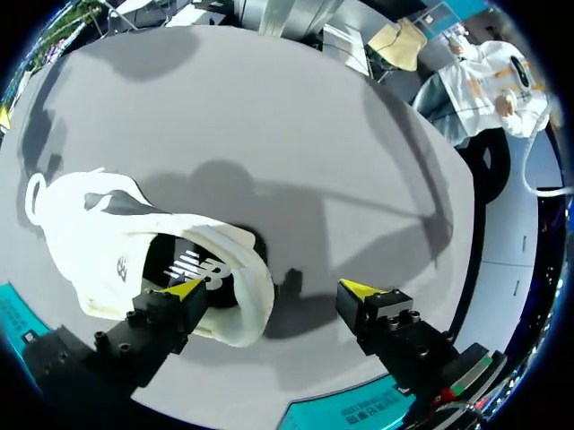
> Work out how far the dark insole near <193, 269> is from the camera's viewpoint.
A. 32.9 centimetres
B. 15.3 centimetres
B
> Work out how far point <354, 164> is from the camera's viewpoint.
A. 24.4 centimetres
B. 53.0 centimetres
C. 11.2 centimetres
A
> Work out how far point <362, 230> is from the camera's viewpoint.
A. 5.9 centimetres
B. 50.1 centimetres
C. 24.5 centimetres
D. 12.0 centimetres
C
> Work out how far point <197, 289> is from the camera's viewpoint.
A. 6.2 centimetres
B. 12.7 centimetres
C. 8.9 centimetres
C
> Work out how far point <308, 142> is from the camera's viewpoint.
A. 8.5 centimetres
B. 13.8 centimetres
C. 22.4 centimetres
C
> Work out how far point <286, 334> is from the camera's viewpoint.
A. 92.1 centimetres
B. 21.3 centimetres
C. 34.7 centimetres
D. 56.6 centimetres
B
